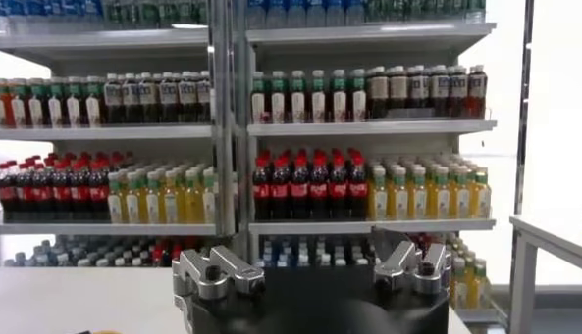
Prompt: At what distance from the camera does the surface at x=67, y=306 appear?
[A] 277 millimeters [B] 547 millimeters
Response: B

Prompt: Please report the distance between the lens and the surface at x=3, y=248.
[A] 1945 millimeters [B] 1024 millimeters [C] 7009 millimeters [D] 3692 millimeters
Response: A

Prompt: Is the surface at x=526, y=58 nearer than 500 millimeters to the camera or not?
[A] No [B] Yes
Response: A

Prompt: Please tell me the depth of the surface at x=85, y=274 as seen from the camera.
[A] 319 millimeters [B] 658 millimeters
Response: B

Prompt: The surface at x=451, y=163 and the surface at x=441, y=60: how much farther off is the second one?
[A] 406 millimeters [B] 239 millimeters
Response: B

